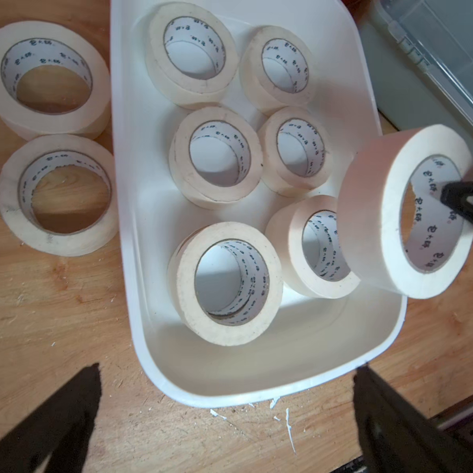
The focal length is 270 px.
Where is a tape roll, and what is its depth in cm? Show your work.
Pixel: (51, 151)
Edge pixels: (52, 135), (60, 255)
Size in pixels = √((60 - 52)² + (255 - 135)²) = 120 px
Physical size ≈ 11.2 cm
Distance from the camera = focal length × physical size / size in pixels = 270 × 11.2 / 120 = 25.2 cm
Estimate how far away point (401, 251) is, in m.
0.18
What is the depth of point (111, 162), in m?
0.28
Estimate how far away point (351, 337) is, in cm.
32.5
